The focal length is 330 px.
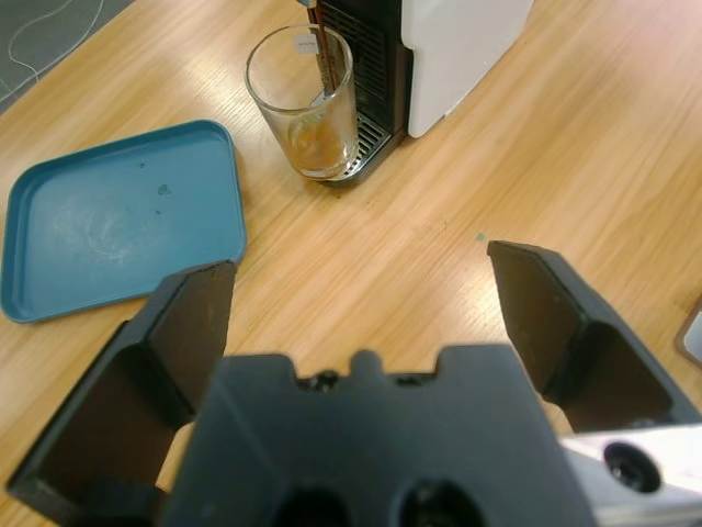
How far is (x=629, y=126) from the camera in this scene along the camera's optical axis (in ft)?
1.00

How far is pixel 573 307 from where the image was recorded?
0.07 metres

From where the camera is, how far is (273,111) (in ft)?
0.67

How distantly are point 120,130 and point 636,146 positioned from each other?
519 mm

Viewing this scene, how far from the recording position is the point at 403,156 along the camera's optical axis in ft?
1.03

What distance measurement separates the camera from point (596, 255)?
27.5 cm

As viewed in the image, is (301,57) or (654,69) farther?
(654,69)

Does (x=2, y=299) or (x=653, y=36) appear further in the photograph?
(x=653, y=36)

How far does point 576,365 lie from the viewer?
0.252 feet

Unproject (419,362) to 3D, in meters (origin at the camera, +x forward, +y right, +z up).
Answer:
(0.264, 0.050, -0.064)

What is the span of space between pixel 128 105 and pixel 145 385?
1.350 ft

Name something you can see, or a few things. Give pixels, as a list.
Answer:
- tumbler (305, 102)

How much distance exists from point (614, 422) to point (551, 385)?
0.053 ft

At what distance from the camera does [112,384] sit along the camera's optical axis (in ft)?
0.22

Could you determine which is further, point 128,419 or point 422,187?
point 422,187

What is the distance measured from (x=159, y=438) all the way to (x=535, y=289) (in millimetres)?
104

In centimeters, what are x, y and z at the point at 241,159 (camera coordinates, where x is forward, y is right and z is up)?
(32.7, -11.7, 12.5)

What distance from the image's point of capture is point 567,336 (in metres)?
0.08
